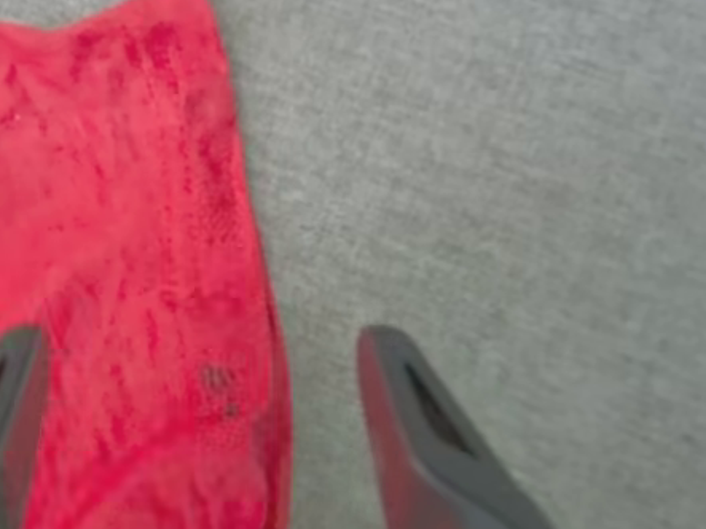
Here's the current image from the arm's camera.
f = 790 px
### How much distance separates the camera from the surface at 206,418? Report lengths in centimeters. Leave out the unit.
15.5

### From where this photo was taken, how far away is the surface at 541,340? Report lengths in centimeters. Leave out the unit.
17.5

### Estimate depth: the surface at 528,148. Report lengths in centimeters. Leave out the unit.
17.8

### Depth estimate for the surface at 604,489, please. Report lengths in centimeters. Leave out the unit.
17.5

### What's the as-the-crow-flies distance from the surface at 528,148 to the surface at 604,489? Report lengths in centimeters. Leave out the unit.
7.4

